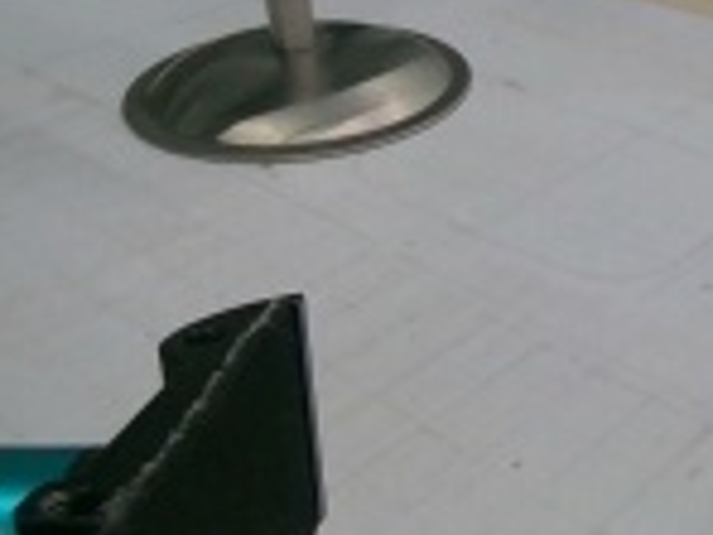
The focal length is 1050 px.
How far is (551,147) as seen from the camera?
1.333 feet

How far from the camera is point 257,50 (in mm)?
490

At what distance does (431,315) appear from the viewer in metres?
0.320

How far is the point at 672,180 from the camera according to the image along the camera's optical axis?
0.374 meters

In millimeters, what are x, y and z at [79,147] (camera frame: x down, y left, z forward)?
(-47, 106, 449)

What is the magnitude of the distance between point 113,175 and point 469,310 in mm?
168

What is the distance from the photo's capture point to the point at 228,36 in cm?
51.3

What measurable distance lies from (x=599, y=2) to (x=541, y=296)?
0.914 feet

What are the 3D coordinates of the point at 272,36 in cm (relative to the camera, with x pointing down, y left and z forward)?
(-9.8, 3.3, 46.8)

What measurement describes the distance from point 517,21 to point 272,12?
13.7 centimetres

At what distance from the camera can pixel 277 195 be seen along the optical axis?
1.297ft

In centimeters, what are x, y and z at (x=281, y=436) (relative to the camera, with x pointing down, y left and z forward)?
(1.5, 0.6, 9.6)

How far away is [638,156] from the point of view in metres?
0.394

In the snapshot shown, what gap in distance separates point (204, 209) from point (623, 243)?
5.88 inches

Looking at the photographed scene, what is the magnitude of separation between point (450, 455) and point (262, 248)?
0.409 feet

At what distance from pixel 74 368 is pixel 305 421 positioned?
22.9 cm

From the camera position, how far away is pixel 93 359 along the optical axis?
0.322 metres

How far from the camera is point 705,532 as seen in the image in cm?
23.1
